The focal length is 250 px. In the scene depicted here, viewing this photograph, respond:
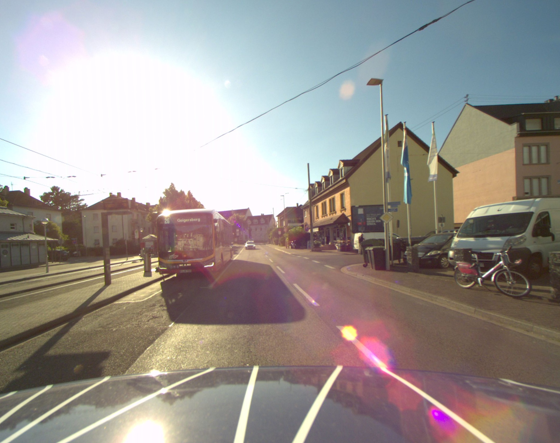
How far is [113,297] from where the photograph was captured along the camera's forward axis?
281 inches

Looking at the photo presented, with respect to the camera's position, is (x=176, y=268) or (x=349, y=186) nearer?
(x=176, y=268)

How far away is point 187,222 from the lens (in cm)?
1056

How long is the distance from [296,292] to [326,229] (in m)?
28.5

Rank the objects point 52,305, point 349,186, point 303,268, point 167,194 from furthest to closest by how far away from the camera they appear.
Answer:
point 167,194 → point 349,186 → point 303,268 → point 52,305

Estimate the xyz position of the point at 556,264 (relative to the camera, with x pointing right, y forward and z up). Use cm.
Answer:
(562, 562, -90)

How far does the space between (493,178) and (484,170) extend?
163 cm

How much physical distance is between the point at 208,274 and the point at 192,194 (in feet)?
189

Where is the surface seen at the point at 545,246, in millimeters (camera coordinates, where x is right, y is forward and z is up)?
(7770, 8080, -781)

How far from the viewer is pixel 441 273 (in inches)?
403

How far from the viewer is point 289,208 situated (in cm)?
7953

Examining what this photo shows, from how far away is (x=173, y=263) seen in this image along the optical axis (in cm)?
1008

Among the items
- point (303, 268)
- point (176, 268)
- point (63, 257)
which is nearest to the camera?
point (176, 268)

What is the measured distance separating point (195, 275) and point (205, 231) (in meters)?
3.02

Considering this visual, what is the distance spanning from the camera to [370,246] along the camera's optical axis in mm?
12929

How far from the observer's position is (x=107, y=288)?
28.4 feet

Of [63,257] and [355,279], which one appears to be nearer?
[355,279]

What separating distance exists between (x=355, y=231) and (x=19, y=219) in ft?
118

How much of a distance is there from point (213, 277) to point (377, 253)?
7634mm

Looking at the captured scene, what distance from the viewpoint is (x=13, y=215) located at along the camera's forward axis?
76.9ft

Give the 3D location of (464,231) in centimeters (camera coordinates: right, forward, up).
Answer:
(658, 964, -43)

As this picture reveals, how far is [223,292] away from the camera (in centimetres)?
801

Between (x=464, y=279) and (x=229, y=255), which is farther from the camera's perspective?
(x=229, y=255)
